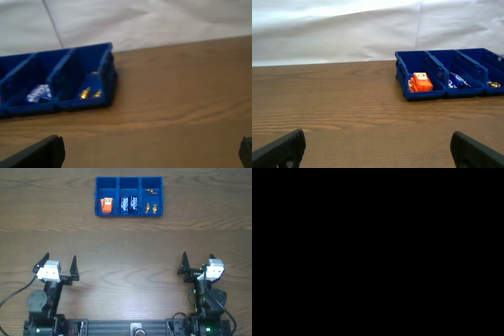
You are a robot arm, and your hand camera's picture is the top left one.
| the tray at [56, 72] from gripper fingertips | 13 inches. |
